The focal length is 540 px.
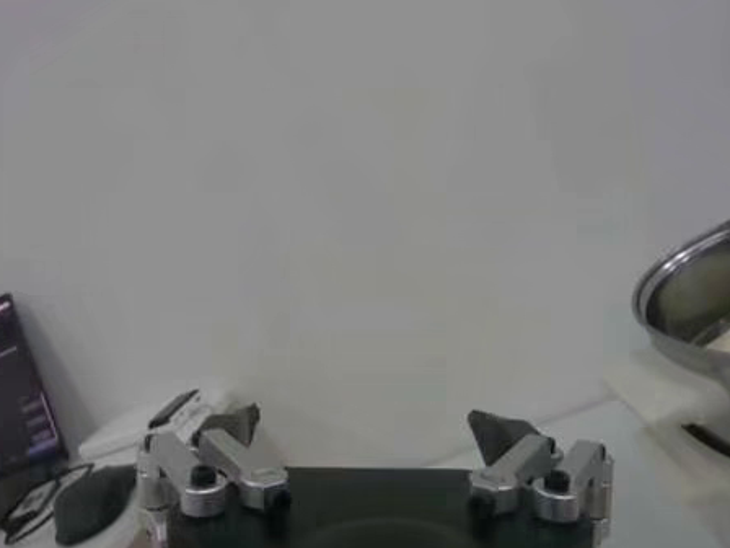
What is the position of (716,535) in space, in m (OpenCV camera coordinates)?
(0.286, 0.213, 0.440)

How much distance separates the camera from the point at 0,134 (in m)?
0.710

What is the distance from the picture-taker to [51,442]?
2.406 feet

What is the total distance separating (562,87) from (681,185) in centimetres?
17.7

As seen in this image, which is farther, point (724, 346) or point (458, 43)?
point (458, 43)

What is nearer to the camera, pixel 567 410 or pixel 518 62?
pixel 518 62

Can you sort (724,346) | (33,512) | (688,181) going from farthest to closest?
(688,181) > (33,512) > (724,346)

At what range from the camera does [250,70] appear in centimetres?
65.7

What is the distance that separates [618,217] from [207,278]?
1.703ft

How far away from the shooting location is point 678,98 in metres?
0.609

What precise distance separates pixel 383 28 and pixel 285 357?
428 millimetres

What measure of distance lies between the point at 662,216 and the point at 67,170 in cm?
75.5

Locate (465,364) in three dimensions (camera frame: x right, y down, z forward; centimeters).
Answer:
(12.8, 11.6, 69.2)

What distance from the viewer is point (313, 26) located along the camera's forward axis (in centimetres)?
63.9

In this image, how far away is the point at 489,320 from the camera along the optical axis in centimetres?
68.0

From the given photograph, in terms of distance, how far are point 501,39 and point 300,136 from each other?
0.257 meters

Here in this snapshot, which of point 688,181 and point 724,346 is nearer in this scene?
point 724,346

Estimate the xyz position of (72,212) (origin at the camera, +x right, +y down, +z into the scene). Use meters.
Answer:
(-0.402, -0.084, 0.719)

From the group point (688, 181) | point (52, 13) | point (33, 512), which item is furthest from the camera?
point (52, 13)

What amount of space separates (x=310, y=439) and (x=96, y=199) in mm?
437

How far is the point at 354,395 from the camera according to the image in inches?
28.18

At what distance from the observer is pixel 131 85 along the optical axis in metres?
0.678

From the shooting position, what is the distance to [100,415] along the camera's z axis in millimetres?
767
